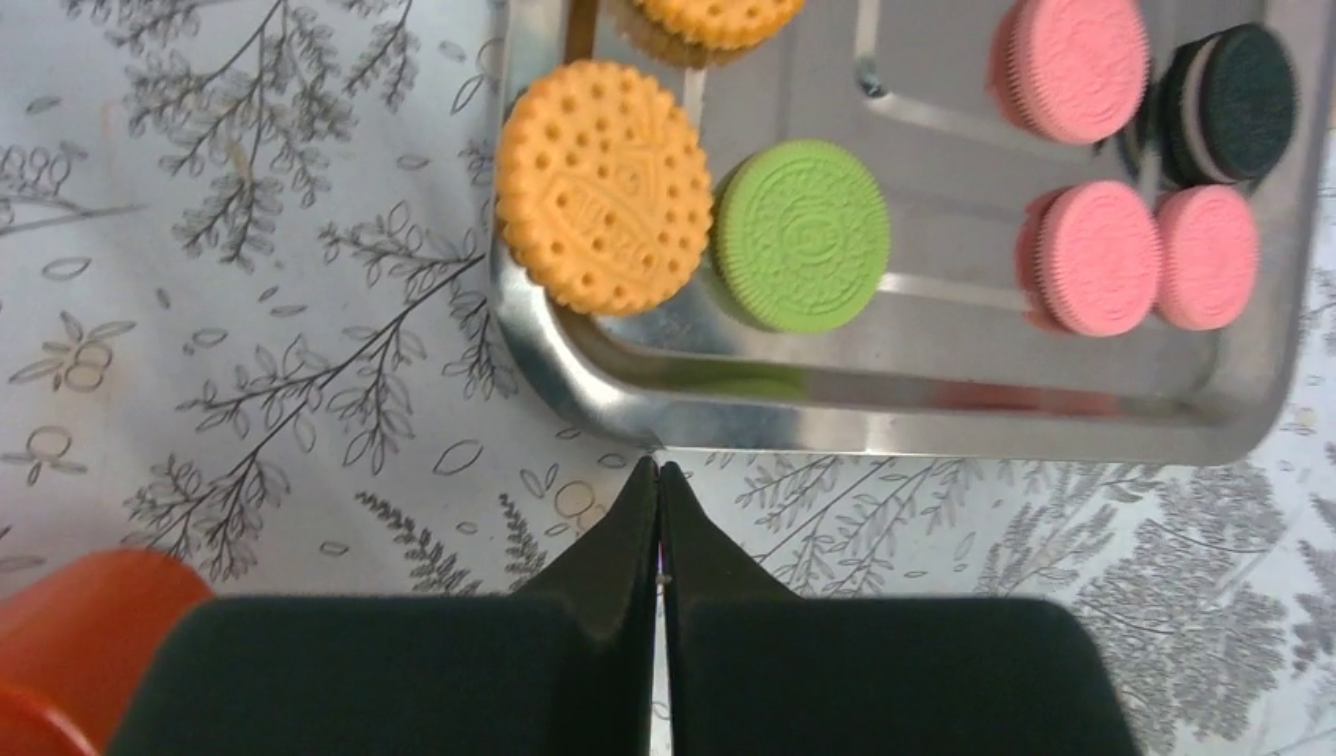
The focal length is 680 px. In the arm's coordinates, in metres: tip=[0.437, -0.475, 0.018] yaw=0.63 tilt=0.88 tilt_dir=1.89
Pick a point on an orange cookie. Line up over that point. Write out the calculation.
Orange cookie: pixel (605, 197)
Spot straight below the gripper: (644, 462)
Offset right in the picture ≈ -0.015 m
Offset up in the picture ≈ 0.056 m
Picture right, in the arm's axes = (cos(yaw), sin(yaw)) = (cos(0.63), sin(0.63)) = (0.808, 0.589)
Picture up, in the arm's axes = (-sin(yaw), cos(yaw)) = (-0.589, 0.808)
Move = offset right · picture right + offset up · picture up = -0.015 · (0.808, 0.589) + 0.056 · (-0.589, 0.808) = (-0.045, 0.036) m
Target = tip + move = (0.437, -0.475) + (-0.045, 0.036) = (0.392, -0.439) m
Length of the move = √((-0.045)² + 0.036²) = 0.058 m
Lined up already (within 0.02 m)? 0.058 ≥ 0.02, so no
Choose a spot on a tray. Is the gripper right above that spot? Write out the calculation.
Tray: pixel (944, 377)
Spot straight below the gripper: (644, 462)
Offset right in the picture ≈ 0.089 m
Offset up in the picture ≈ 0.020 m
Picture right, in the arm's axes = (cos(yaw), sin(yaw)) = (cos(0.63), sin(0.63)) = (0.808, 0.589)
Picture up, in the arm's axes = (-sin(yaw), cos(yaw)) = (-0.589, 0.808)
Move = offset right · picture right + offset up · picture up = 0.089 · (0.808, 0.589) + 0.020 · (-0.589, 0.808) = (0.060, 0.069) m
Target = tip + move = (0.437, -0.475) + (0.060, 0.069) = (0.497, -0.406) m
Length of the move = √(0.060² + 0.069²) = 0.091 m
Lined up (within 0.02 m)? 0.091 ≥ 0.02, so no
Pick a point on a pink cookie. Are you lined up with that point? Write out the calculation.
Pink cookie: pixel (1209, 227)
Spot straight below the gripper: (644, 462)
Offset right in the picture ≈ 0.186 m
Offset up in the picture ≈ 0.067 m
Picture right, in the arm's axes = (cos(yaw), sin(yaw)) = (cos(0.63), sin(0.63)) = (0.808, 0.589)
Picture up, in the arm's axes = (-sin(yaw), cos(yaw)) = (-0.589, 0.808)
Move = offset right · picture right + offset up · picture up = 0.186 · (0.808, 0.589) + 0.067 · (-0.589, 0.808) = (0.111, 0.164) m
Target = tip + move = (0.437, -0.475) + (0.111, 0.164) = (0.548, -0.311) m
Length of the move = √(0.111² + 0.164²) = 0.198 m
Lined up (within 0.02 m)? 0.198 ≥ 0.02, so no
